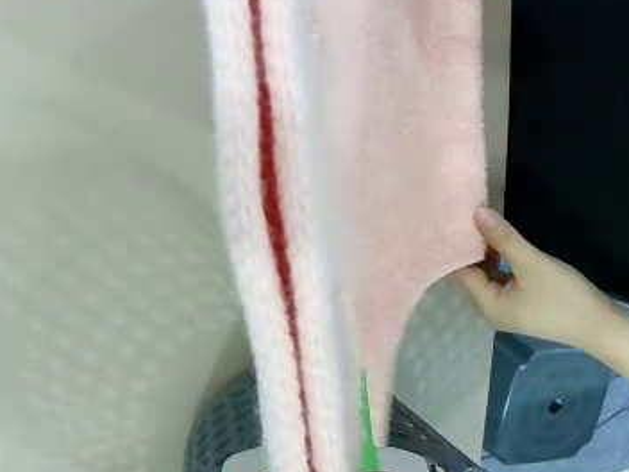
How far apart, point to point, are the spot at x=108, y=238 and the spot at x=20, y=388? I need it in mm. 151 mm
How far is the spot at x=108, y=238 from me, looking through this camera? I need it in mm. 479 mm
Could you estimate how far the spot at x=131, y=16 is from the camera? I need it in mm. 444 mm
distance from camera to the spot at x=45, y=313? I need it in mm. 480 mm
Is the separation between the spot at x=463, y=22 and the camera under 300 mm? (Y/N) N
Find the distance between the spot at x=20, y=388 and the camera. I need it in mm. 489 mm
